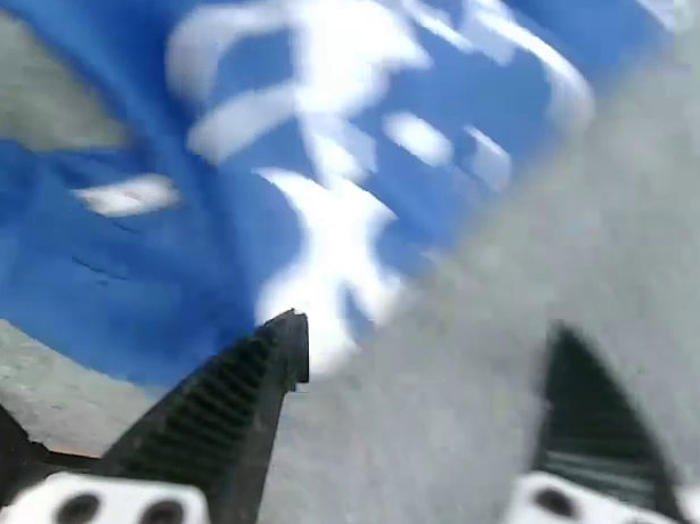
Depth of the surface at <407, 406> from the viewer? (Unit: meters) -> Roughly 0.226 meters from the viewpoint.
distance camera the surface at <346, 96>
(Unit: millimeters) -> Depth: 166 millimeters.
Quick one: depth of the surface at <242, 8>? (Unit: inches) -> Maybe 6.1 inches.
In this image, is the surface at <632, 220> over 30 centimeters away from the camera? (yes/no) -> No
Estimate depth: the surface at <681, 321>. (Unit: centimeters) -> Maybe 20.7 centimeters.
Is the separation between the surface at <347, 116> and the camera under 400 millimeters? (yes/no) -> Yes
